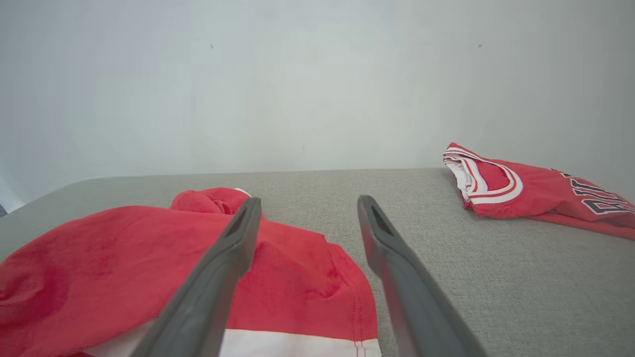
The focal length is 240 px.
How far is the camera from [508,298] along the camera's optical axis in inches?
7.90

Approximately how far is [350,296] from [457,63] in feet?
1.816

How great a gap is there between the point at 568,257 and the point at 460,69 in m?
0.438

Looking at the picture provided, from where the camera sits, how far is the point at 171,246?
0.680ft

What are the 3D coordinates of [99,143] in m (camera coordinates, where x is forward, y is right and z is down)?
(0.703, -0.648, -0.161)

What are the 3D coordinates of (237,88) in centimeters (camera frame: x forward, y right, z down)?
(58.7, -19.5, -26.4)

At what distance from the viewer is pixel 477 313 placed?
0.192m

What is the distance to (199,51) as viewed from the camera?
0.559 m

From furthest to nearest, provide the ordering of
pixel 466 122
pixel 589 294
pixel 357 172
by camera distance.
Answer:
pixel 466 122 → pixel 357 172 → pixel 589 294

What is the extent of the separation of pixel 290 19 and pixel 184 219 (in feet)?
1.618

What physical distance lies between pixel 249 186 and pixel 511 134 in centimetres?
59.6

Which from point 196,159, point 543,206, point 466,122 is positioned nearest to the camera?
point 543,206

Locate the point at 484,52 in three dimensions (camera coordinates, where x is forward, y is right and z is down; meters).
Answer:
(0.492, 0.346, -0.302)

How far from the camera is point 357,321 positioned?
17.8 centimetres

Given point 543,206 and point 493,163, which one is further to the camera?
point 493,163

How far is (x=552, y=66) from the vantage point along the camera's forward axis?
0.483 meters

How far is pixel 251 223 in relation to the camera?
0.094m

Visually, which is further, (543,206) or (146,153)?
(146,153)

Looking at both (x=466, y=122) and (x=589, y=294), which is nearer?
(x=589, y=294)

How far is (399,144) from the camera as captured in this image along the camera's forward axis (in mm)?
600

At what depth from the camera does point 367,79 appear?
1.786ft

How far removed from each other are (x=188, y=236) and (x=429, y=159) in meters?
0.570

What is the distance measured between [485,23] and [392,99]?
0.728ft
